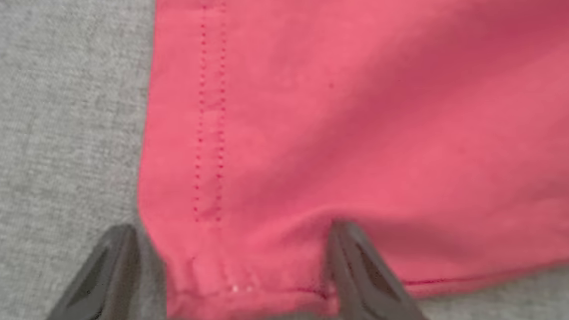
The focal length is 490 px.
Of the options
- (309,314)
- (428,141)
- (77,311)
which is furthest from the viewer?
(428,141)

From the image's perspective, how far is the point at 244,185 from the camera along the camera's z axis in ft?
0.338

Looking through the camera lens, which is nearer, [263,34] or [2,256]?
[2,256]

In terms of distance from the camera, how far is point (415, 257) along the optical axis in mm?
107

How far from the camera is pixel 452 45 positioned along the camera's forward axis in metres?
0.130

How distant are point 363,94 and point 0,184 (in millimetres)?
83

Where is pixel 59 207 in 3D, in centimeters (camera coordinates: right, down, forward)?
(-4.6, 1.0, 9.5)

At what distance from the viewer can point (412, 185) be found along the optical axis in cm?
11.1

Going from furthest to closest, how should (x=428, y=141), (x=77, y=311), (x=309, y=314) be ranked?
(x=428, y=141) → (x=309, y=314) → (x=77, y=311)

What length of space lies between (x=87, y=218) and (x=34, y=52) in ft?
0.153

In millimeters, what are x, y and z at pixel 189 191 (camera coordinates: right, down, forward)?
(-20, 7, 101)

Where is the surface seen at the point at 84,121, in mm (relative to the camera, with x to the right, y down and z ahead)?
(-45, -9, 107)

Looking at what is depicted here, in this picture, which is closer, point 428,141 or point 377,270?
point 377,270

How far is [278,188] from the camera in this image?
106mm

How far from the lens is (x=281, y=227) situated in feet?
0.337

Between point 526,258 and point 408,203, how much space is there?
2.9 cm

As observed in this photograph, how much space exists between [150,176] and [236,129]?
2.2cm

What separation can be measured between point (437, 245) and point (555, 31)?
0.250 feet

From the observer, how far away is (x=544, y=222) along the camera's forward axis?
0.115m

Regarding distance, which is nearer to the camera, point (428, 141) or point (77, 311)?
point (77, 311)

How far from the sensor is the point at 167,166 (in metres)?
0.103

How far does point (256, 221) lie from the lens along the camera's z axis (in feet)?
0.335

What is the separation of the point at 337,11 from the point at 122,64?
56 mm
